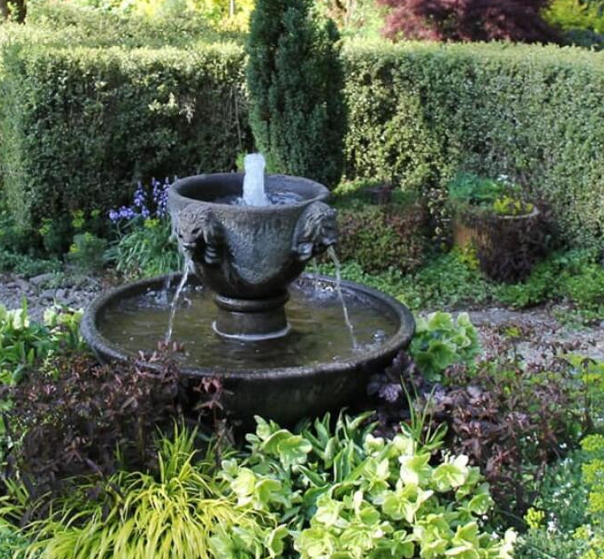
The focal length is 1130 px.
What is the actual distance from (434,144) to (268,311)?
3718 mm

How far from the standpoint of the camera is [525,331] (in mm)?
4569

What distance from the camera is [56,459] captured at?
3.73 metres

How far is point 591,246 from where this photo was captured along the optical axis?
7.29 metres

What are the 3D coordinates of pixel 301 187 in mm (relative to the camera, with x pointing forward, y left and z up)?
(4717, 2, 385)

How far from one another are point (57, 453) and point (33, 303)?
11.3ft

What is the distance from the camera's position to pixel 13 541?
12.2 feet

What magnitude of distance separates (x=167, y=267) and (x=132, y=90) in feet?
4.49

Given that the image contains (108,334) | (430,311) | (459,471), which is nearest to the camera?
(459,471)

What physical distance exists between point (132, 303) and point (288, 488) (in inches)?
60.2

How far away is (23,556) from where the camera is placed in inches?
144

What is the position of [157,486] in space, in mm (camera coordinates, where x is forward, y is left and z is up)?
(3734, 478, -684)

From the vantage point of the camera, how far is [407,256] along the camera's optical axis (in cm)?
725

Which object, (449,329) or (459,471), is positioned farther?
(449,329)

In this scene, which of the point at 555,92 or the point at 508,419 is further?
the point at 555,92

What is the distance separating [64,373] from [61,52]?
13.4 ft

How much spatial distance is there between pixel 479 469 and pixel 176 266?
3.78 m

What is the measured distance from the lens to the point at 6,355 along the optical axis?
458 centimetres

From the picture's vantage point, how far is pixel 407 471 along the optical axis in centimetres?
369

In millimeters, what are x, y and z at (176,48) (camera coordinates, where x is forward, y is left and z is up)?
(8459, 947, 1747)

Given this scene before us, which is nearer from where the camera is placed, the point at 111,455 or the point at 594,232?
the point at 111,455

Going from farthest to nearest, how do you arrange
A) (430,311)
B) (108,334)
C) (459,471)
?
(430,311)
(108,334)
(459,471)

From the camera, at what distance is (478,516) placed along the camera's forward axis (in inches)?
156
